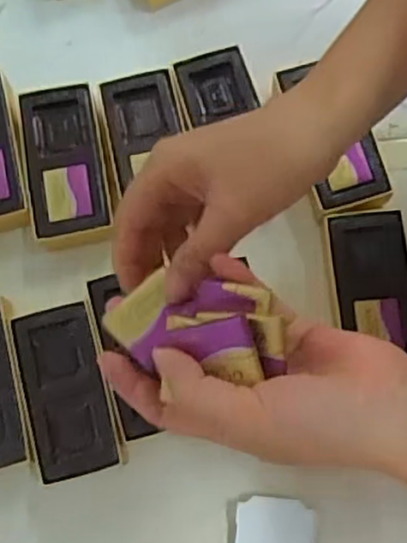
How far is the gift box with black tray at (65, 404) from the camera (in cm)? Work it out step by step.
Edge pixels: (42, 311), (84, 475)
Actual span ≈ 11.6 cm
Apparent span = √((84 - 42)² + (475 - 311)²) = 169 px
Focal length ≈ 680 px
Depth = focal length × actual span / apparent span = 680 × 11.6 / 169 = 46.7 cm
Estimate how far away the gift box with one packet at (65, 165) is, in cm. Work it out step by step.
Edge pixels: (55, 88), (75, 244)
Actual span ≈ 11.6 cm
Apparent span = √((75 - 55)² + (244 - 88)²) = 157 px
Depth = focal length × actual span / apparent span = 680 × 11.6 / 157 = 50.2 cm
